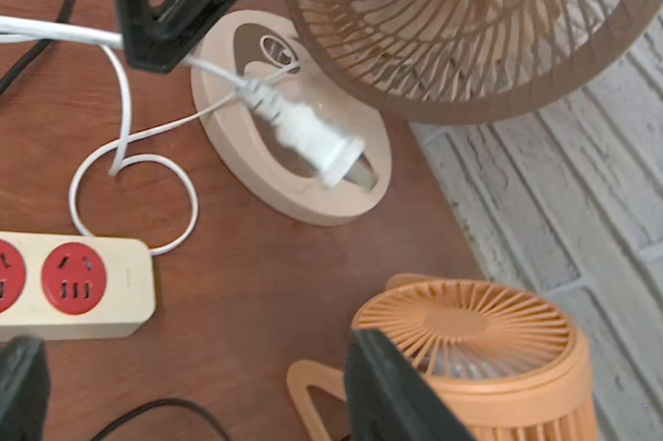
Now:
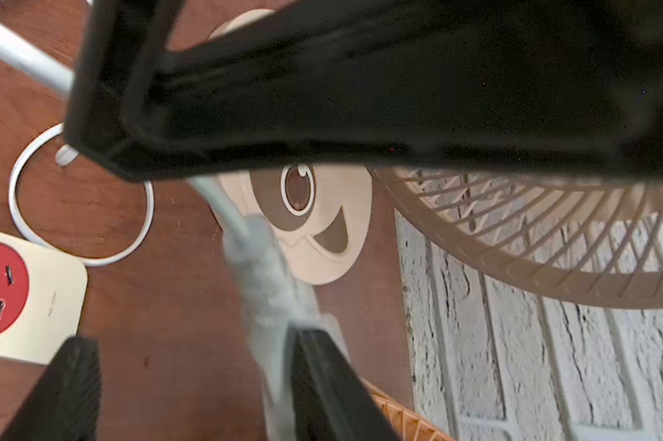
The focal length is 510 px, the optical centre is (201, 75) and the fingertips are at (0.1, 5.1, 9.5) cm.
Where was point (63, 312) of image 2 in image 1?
[138, 281]
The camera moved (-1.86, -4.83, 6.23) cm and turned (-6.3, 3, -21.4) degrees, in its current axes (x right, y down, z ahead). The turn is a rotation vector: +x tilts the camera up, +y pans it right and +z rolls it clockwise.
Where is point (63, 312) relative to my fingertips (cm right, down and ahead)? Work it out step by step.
In image 1: (138, 281)
Lens distortion: small
Corrected for the turn = (138, 281) rotated by (6.3, -3, 21.4) degrees = (55, 181)
Disparity in y = 181 - 312 = -131 px
Pixels from centre = 181 - 75 = 106 px
Depth = (focal length * move down - pixels from centre * move ahead) / disparity = (510 * (-4.83) - 106 * 6.23) / (-131) = (-2463.3 - 660.38) / (-131) = -3123.68 / (-131) = 23.8 cm
Right of the camera: about -6.5 cm
Down from the camera: about 10.3 cm
From the fingertips = (right, down, depth) - fingertips = (-6.5, 10.3, 23.8) - (0.1, 5.1, 9.5) = (-6.6, 5.2, 14.3) cm
If I closed now, would that point be between the fingertips? no
